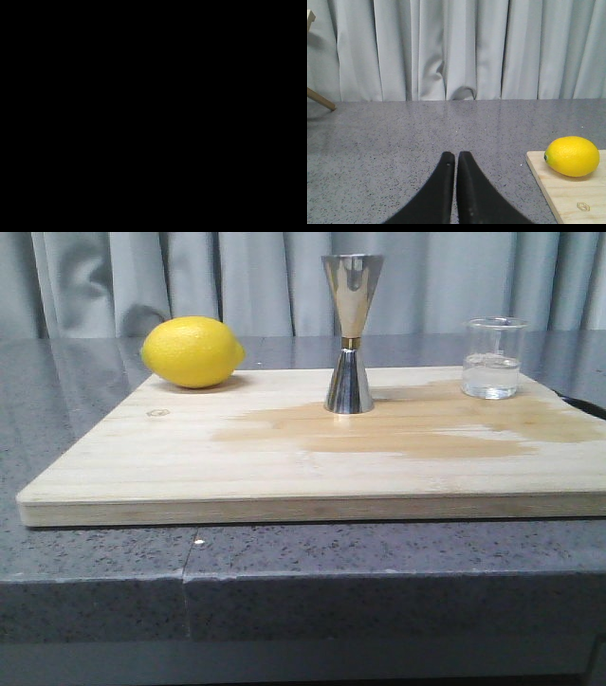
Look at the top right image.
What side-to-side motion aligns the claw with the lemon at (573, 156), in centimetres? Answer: 18.6 cm to the right.
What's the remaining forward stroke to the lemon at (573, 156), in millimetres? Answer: 212 mm.
